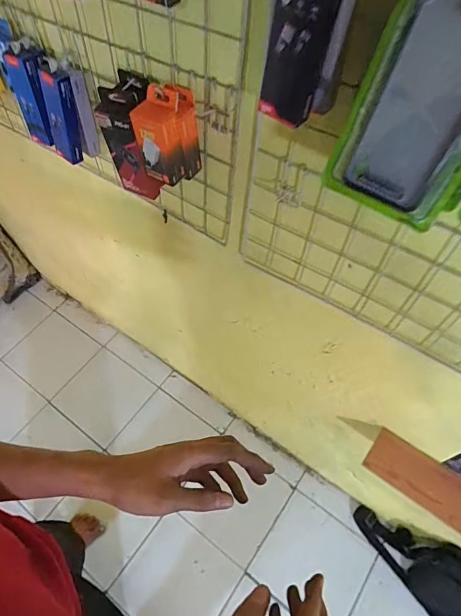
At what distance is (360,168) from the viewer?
0.394m

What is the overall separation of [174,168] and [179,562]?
1184mm

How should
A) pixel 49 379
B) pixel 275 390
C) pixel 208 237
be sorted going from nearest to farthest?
pixel 208 237 → pixel 275 390 → pixel 49 379

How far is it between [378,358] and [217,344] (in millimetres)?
491

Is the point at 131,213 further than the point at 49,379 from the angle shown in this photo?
No

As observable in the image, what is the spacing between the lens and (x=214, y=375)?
1.317 metres

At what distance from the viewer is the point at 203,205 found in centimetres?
72.6

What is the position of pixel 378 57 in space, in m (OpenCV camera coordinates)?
(0.120, -0.205, 0.349)

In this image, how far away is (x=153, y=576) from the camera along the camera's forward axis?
119.8cm

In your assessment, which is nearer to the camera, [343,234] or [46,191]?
[343,234]

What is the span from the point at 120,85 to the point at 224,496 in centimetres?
57.5

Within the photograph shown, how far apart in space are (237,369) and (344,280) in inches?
22.58

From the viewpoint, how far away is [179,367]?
57.33 inches

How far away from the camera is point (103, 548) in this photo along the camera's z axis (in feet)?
3.885

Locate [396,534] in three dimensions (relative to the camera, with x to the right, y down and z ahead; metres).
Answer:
(0.498, 0.687, 1.232)

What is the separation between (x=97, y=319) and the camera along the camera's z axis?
162.1 cm

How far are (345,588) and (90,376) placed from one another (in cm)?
112.8

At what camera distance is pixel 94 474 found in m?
0.345

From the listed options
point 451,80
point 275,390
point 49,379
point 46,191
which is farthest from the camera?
point 49,379

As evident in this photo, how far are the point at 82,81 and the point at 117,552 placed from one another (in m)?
1.254

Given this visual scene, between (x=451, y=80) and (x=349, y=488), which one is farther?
(x=349, y=488)

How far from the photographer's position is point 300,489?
1371mm

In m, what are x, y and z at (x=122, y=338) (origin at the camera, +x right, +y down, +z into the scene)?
(-0.445, 0.126, 1.587)
